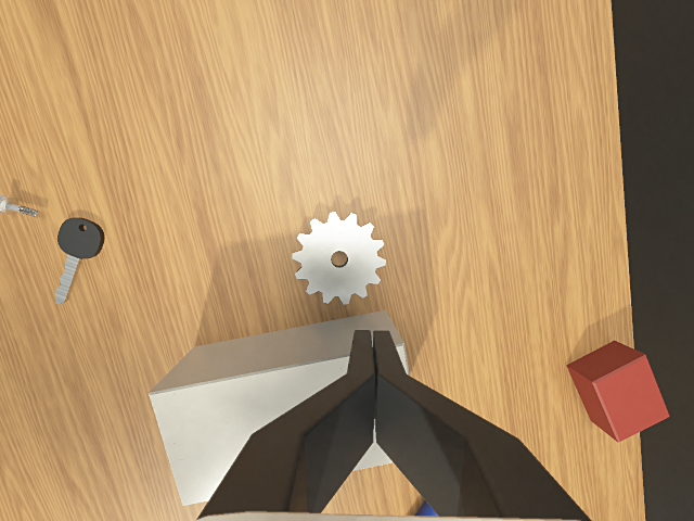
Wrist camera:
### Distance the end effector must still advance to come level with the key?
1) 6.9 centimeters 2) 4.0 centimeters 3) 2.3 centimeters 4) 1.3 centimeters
1) 6.9 centimeters

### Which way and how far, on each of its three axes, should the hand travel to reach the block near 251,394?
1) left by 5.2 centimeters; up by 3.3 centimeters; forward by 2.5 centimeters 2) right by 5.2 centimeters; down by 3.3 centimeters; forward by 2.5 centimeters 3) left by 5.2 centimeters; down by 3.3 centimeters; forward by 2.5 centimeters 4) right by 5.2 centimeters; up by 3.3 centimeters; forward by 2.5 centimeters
3) left by 5.2 centimeters; down by 3.3 centimeters; forward by 2.5 centimeters

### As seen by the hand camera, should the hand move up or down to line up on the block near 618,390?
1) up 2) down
2) down

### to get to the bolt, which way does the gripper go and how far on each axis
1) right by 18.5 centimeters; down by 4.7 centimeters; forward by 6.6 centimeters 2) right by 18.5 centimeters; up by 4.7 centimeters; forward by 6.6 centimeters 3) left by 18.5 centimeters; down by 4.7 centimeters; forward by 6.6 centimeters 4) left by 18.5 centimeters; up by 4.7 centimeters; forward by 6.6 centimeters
4) left by 18.5 centimeters; up by 4.7 centimeters; forward by 6.6 centimeters

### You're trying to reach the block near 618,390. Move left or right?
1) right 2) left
1) right

